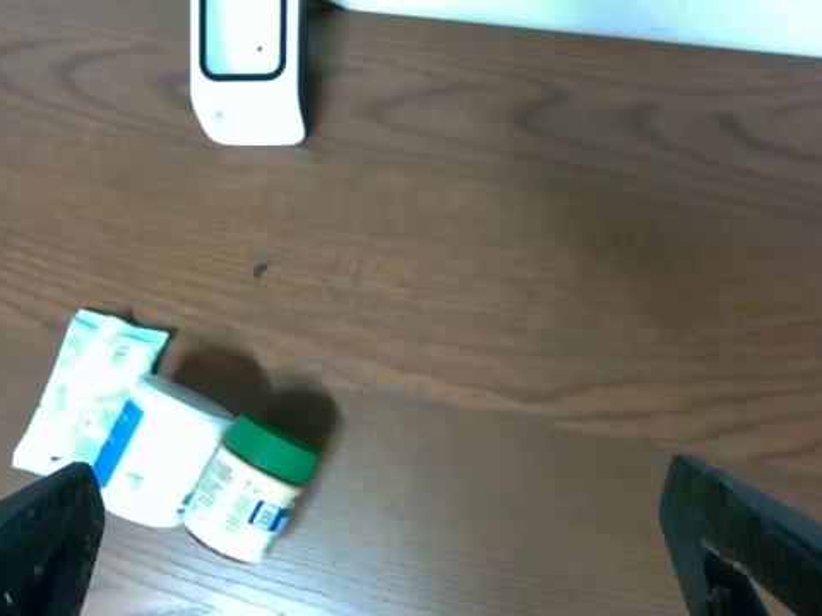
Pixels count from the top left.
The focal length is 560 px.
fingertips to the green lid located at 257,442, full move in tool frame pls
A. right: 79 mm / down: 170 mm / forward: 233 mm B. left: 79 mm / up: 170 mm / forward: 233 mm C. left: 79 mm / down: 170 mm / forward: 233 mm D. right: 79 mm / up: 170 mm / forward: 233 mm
C

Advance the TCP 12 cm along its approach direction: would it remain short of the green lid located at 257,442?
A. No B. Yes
B

